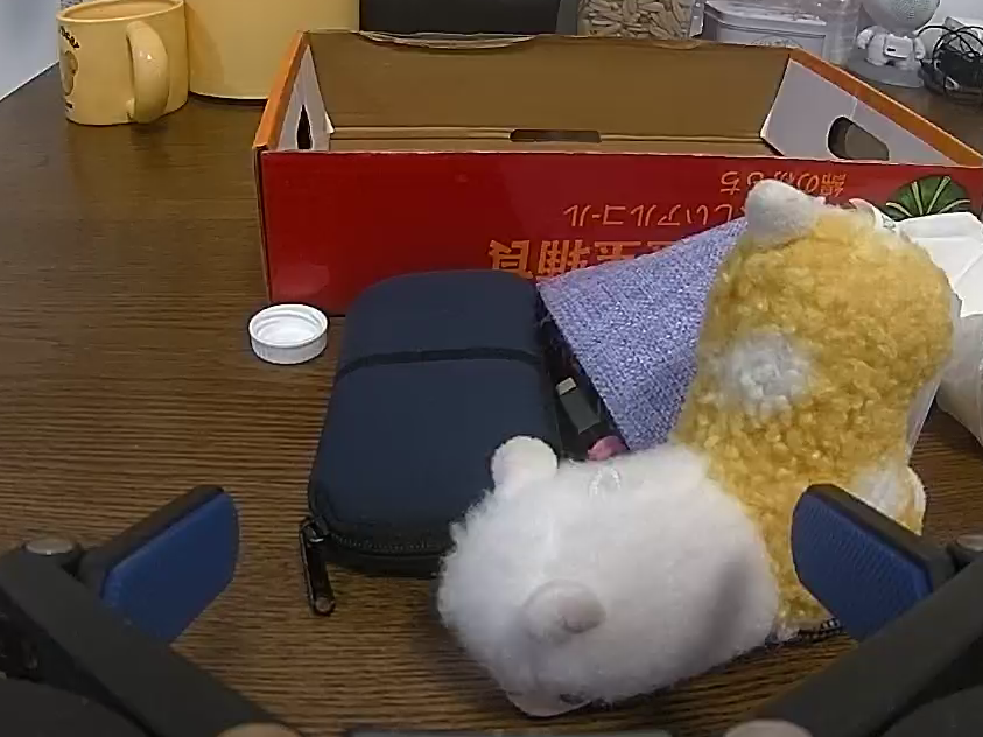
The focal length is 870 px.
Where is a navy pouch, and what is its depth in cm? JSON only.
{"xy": [441, 370], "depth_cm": 27.3}
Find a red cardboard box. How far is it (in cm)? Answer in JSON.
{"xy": [454, 185], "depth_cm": 32.3}
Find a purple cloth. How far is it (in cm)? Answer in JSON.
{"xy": [629, 316], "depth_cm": 27.0}
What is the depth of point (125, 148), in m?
0.519
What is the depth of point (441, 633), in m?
0.213
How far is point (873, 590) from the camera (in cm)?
10.9
